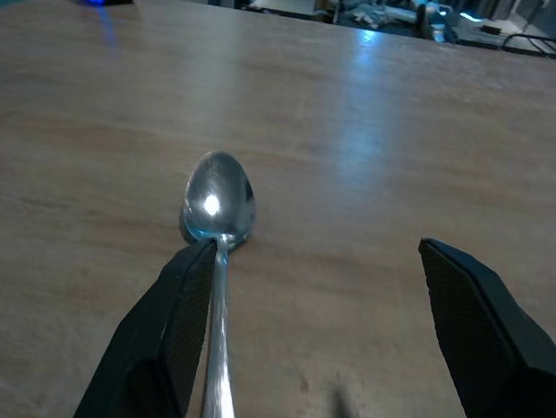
Please tell me the depth of the surface at (361, 79) as seen from the camera. 37.6 centimetres
How far is the surface at (414, 96) from the spoon at (218, 203)? 26.1 centimetres
What's the distance to the surface at (94, 13) from the camera position? 44.2 centimetres
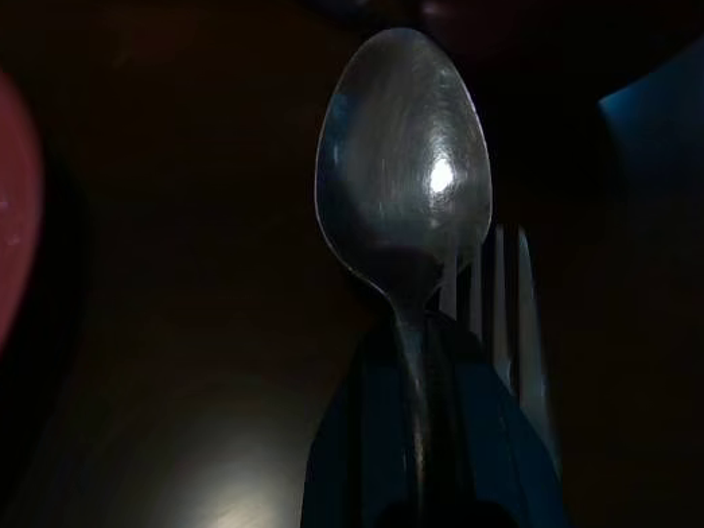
Please tell me the depth of the surface at (439, 55) as seen from the camera. 12.2 centimetres
How far is the spoon at (404, 166) from the surface at (140, 240)? 6.9 centimetres
What's the distance to the spoon at (404, 166) from the camera position? 11.6 centimetres
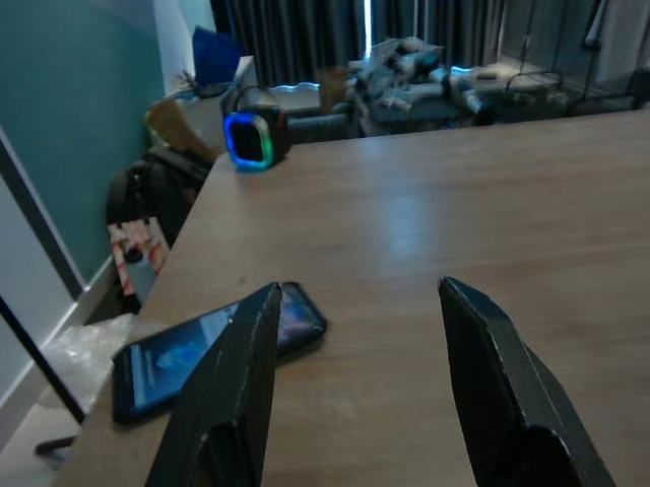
Please tell me the depth of the surface at (142, 416) as seen from the camera. 26.6 centimetres
How far is the surface at (317, 252) from the surface at (472, 329)? 33.4 centimetres
What's the distance to the surface at (308, 196) from the camera position? 52.7 centimetres
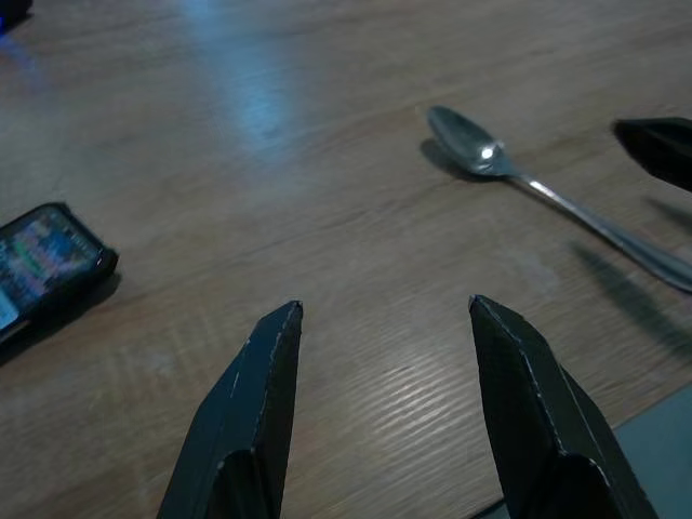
Please tell me the depth of the spoon at (540, 188) as seen from the camera. 28.2 centimetres
How far is the surface at (218, 225) from the spoon at (540, 188)? 20.0 centimetres
What's the distance to the surface at (32, 463) from the camera position? 18.0 centimetres
